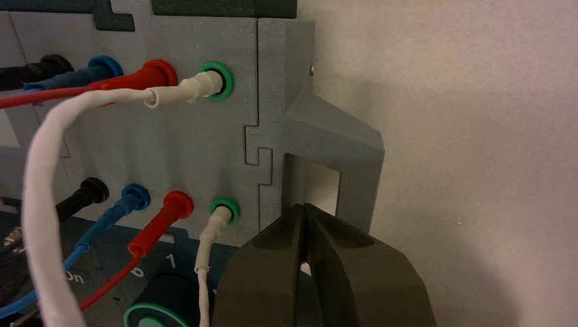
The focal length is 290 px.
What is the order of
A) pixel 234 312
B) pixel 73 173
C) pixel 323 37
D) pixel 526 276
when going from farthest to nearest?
pixel 526 276 → pixel 323 37 → pixel 73 173 → pixel 234 312

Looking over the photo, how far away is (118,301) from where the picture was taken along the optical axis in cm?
18.4

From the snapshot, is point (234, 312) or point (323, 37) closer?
point (234, 312)

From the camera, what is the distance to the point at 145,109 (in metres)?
0.116

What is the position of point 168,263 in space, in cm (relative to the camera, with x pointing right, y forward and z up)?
(-6.3, 15.7, -5.4)

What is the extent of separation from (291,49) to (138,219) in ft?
0.364

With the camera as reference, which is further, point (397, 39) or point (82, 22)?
point (397, 39)

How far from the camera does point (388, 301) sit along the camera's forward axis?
69 mm

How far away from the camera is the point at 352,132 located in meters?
0.106

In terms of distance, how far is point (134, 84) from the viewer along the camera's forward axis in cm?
9.1

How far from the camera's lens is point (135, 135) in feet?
0.403

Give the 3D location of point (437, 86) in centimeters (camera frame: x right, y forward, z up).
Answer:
(8.9, 16.8, 4.6)

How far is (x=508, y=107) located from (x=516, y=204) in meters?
0.067

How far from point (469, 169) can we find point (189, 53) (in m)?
0.178

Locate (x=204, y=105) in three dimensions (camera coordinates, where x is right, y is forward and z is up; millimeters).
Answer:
(-30, 110, 23)

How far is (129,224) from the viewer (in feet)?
0.487

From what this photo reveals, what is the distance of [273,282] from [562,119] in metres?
0.191

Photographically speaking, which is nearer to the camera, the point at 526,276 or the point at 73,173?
the point at 73,173

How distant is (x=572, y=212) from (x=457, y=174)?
7.4 centimetres

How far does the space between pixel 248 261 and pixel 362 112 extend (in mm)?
134

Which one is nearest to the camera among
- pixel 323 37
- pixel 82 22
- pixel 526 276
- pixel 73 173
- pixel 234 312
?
pixel 234 312

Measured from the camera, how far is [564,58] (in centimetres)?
15.1

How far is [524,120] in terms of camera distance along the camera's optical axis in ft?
0.544
